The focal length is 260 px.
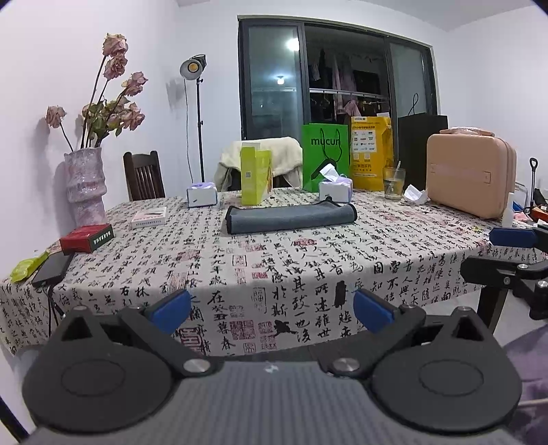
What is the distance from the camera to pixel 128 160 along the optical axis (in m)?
1.066

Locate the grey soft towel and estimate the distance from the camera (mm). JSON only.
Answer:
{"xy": [290, 218], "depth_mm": 549}

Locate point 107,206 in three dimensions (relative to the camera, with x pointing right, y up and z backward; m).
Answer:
(-0.681, 0.091, -0.896)

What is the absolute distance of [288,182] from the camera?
1.829m

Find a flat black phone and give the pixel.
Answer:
(51,268)

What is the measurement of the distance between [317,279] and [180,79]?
7.172 feet

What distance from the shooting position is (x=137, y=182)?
1162 millimetres

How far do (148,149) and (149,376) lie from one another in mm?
1601

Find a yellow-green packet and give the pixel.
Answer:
(27, 266)

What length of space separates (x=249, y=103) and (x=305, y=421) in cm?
254.4

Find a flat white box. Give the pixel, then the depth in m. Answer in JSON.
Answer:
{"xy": [149, 216], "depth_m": 0.638}

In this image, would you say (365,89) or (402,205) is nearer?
(402,205)

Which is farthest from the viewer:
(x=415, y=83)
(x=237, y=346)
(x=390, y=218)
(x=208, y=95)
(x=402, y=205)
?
(x=415, y=83)

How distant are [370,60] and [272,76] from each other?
6.356ft

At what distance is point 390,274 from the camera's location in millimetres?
377

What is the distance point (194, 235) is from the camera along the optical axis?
544 millimetres

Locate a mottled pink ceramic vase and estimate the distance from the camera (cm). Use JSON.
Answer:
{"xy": [83, 187], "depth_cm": 57.3}

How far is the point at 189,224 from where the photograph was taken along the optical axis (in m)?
0.626

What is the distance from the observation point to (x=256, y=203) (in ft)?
2.623

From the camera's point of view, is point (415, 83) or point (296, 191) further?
point (415, 83)

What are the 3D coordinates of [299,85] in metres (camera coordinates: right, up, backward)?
(0.267, 1.432, -2.272)

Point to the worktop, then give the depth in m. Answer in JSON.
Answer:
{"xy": [308, 274], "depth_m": 0.359}

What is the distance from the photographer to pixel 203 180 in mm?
2118
